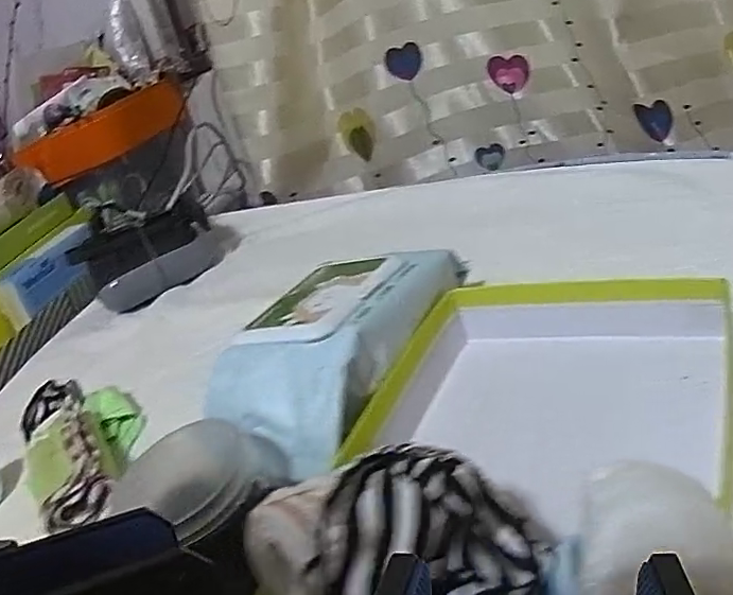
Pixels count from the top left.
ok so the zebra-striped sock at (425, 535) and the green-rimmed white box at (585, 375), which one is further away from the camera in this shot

I'd go with the green-rimmed white box.

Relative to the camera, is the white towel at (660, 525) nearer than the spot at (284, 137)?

Yes.

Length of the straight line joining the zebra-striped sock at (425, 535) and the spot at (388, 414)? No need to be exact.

Approximately 13 centimetres.

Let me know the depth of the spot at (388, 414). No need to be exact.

That's 30 centimetres.

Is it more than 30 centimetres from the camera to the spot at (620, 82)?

Yes.

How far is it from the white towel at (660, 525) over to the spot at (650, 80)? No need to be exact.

Looks like 61 centimetres.

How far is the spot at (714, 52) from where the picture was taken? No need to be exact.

63 centimetres or so.

